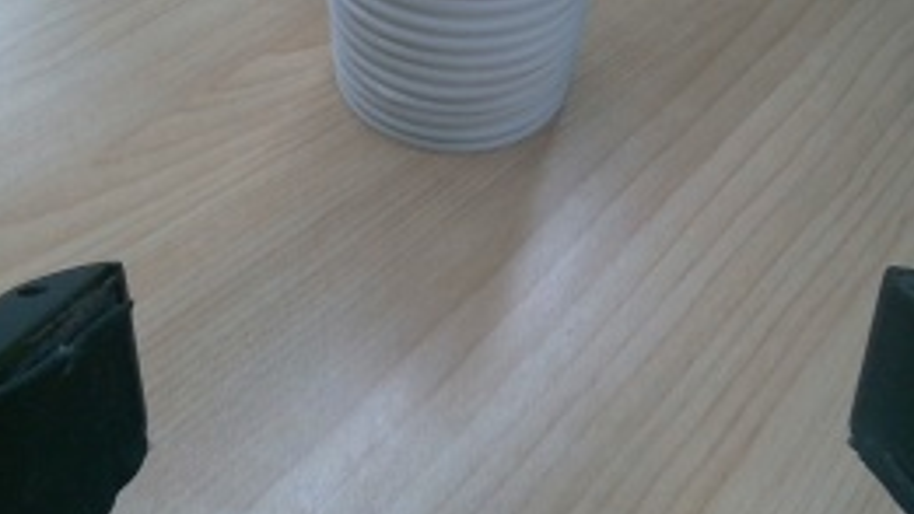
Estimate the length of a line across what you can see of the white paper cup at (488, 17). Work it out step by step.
Physical span: about 6.6 cm
Edges: (330, 17), (583, 17)
Apparent span = 583 - 330 = 253 px
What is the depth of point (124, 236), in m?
0.196
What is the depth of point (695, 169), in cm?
21.9
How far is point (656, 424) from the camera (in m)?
0.176
